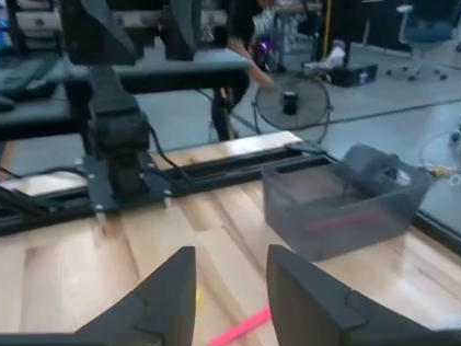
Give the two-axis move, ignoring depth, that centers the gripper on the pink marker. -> Right 5.3 cm, down 19.2 cm.
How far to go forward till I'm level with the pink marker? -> Roughly 20.9 cm.
